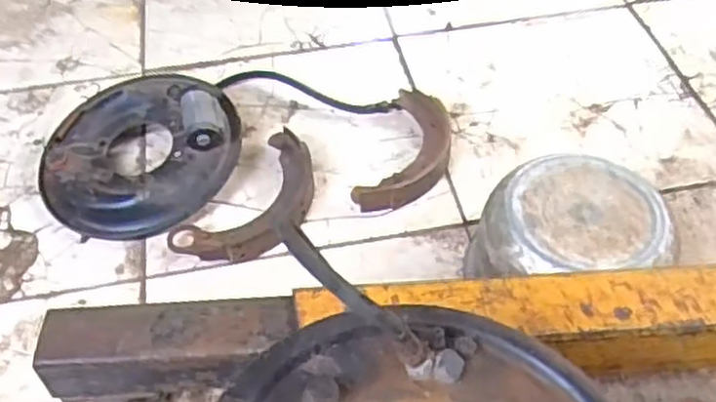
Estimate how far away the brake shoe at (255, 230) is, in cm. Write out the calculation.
Opposite edges: (181, 254), (302, 141)
Physical size across the view ≈ 21.1 cm
Size in pixels = √((302 − 181)² + (254 − 141)²) = 166 px
Focal length ≈ 750 px
Depth = focal length × physical size / size in pixels = 750 × 21.1 / 166 = 95.3 cm
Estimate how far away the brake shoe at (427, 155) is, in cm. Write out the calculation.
Opposite edges: (419, 91), (362, 212)
Physical size across the view ≈ 18.1 cm
Size in pixels = √((419 − 362)² + (212 − 91)²) = 134 px
Depth = focal length × physical size / size in pixels = 750 × 18.1 / 134 = 101.3 cm
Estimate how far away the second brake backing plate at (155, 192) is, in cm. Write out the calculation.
Opposite edges: (41, 157), (238, 157)
Physical size across the view ≈ 26.3 cm
Size in pixels = 238 − 41 = 197 px
Depth = focal length × physical size / size in pixels = 750 × 26.3 / 197 = 100.1 cm
